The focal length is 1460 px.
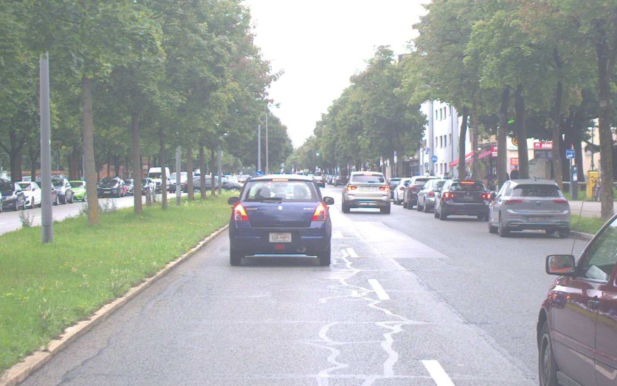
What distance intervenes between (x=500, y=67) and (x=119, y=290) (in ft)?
104

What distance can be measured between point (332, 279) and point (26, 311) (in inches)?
307

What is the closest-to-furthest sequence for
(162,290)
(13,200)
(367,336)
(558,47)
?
1. (367,336)
2. (162,290)
3. (558,47)
4. (13,200)

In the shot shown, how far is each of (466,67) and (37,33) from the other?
35.0 metres

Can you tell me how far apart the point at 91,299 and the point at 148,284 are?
10.8 feet

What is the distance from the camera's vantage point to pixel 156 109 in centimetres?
4107

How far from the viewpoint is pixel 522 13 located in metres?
43.2

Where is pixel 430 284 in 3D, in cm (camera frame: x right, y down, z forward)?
(166, 123, 1980)

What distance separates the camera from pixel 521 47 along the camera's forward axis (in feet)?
141

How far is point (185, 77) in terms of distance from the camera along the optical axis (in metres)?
41.6

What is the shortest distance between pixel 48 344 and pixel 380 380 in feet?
8.96

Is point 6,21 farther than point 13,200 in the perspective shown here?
No

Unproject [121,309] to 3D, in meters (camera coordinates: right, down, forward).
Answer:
(-1.95, 1.20, 15.24)

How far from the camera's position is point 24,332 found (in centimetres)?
1180

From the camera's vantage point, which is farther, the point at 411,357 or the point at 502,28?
the point at 502,28

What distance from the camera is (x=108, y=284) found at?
16926 mm

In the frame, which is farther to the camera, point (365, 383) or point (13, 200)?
point (13, 200)

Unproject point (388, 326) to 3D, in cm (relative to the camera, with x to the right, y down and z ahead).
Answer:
(80, 132, 1451)

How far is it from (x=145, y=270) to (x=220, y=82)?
21.3 m

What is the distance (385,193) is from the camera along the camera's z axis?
5665cm

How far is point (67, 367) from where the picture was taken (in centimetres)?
1126

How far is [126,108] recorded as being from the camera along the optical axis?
3902cm

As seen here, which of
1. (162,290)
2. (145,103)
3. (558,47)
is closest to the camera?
(162,290)
